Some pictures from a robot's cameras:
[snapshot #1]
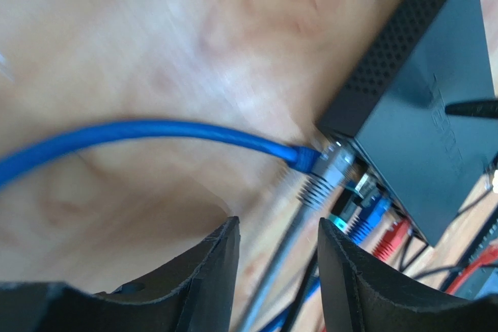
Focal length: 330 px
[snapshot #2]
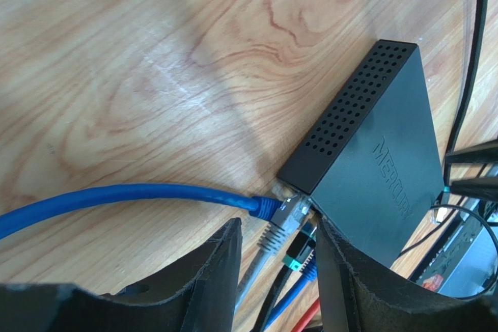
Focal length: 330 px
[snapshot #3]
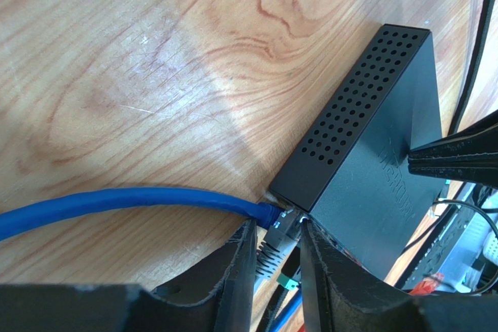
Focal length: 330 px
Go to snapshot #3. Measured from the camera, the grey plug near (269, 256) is one hundred forty-seven millimetres away.
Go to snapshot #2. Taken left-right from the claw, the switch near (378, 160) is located fifty-seven millimetres right.
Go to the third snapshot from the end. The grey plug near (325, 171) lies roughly thirty-four millimetres from the fingertips.
